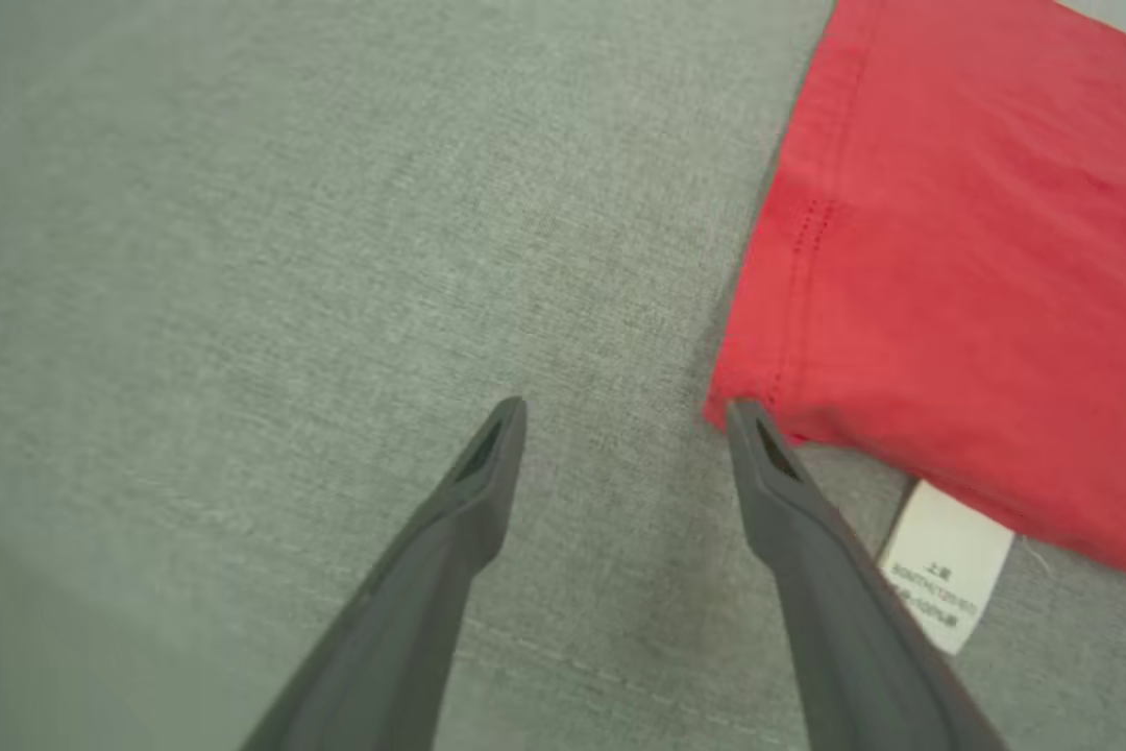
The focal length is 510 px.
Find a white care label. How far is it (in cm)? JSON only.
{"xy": [941, 562], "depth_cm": 11.0}
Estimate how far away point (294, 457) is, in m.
0.109
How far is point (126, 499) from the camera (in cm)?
10.5
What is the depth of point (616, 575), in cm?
10.4
